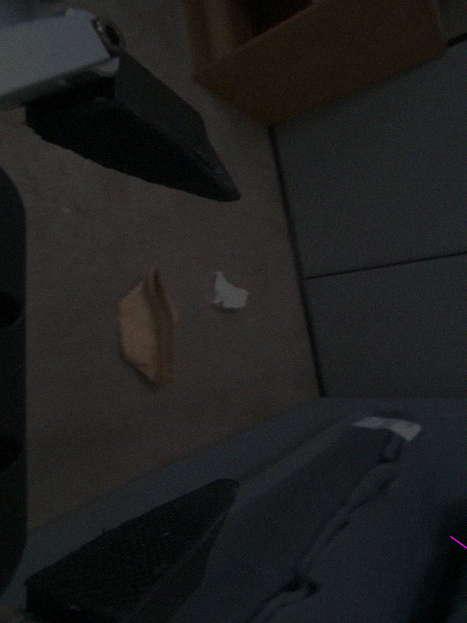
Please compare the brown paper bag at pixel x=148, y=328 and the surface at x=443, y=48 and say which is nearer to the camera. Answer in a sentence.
When the brown paper bag at pixel x=148, y=328 and the surface at x=443, y=48 are compared by distance to the camera, the closer is the brown paper bag at pixel x=148, y=328.
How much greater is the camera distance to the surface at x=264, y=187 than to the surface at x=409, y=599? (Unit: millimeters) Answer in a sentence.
The additional distance from the camera to the surface at x=264, y=187, beyond the surface at x=409, y=599, is 586 millimetres.
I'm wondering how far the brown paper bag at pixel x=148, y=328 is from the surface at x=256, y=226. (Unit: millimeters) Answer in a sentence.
From the surface at x=256, y=226 to the brown paper bag at pixel x=148, y=328 it is 511 millimetres.
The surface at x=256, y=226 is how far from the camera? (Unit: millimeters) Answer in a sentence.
From the viewpoint of this photo, the surface at x=256, y=226 is 992 millimetres away.
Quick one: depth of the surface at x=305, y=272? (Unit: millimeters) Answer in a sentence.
The camera depth at the surface at x=305, y=272 is 1135 millimetres.
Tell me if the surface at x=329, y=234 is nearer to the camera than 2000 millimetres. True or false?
True.
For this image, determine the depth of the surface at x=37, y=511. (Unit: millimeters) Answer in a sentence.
The range from the camera to the surface at x=37, y=511 is 455 millimetres.
